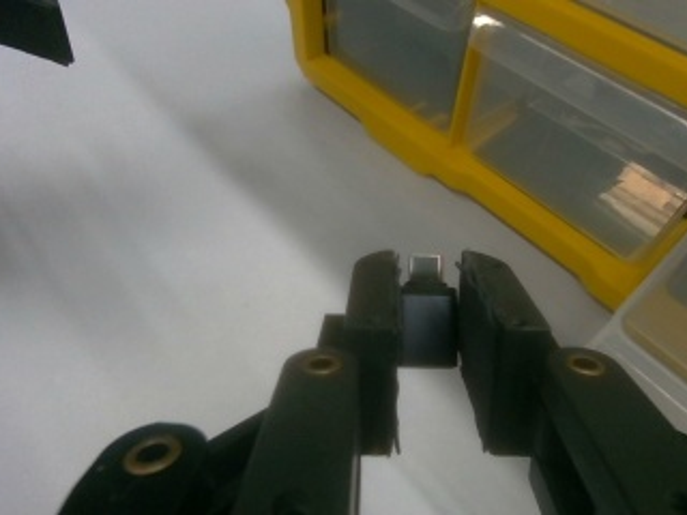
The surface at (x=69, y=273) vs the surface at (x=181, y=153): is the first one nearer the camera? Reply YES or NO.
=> YES
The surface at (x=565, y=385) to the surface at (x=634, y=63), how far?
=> ~14.9 centimeters
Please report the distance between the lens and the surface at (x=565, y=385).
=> ~6.1 centimeters
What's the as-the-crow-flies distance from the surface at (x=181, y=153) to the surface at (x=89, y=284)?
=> ~9.7 centimeters
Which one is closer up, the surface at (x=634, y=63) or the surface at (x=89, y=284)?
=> The surface at (x=634, y=63)
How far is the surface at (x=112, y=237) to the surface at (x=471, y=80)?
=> ~20.4 centimeters
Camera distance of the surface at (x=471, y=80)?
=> ~22.9 centimeters
